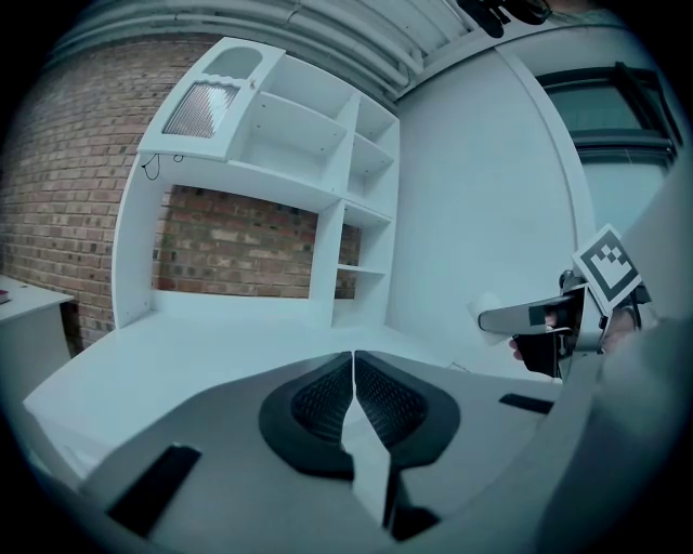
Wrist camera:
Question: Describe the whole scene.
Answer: A white desk with a tall shelving unit stands in front of a brick wall, and its shelves look empty. A dark-tipped gripper is in the foreground, and on the right a hand holds another device with a black-and-white square marker. White pipes run along the ceiling.

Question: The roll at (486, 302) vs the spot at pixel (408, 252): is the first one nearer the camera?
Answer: yes

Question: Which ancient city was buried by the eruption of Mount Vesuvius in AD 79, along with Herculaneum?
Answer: Pompeii

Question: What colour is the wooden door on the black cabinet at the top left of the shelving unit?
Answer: The cabinet is white, not black, and its door is white with a ribbed panel.

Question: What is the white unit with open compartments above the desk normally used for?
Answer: Storing and displaying things

